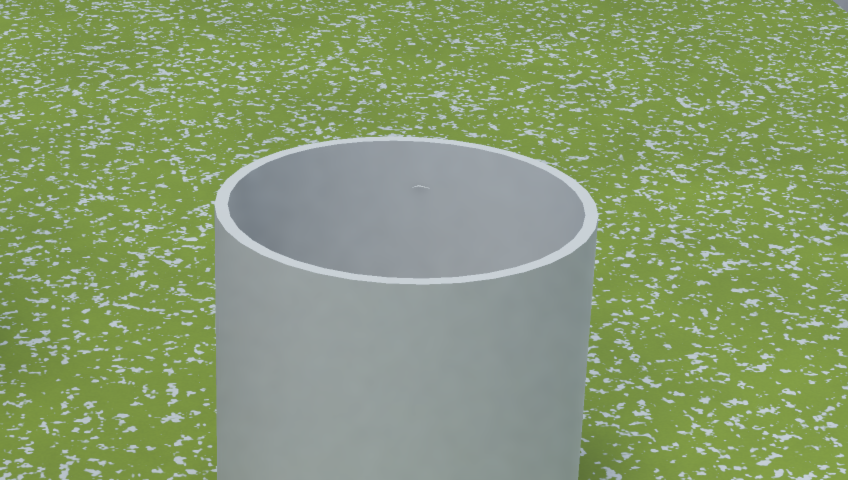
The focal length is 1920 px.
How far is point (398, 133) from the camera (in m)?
0.728
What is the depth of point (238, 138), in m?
0.717
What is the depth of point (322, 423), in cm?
42.2
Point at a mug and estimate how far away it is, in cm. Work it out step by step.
Position in the image: (401, 342)
Edges: (216, 308), (590, 308)
Apparent span = 590 - 216 = 374 px
Real span ≈ 8.6 cm
Distance = focal length * real span / apparent span = 1920 * 8.6 / 374 = 44.1 cm
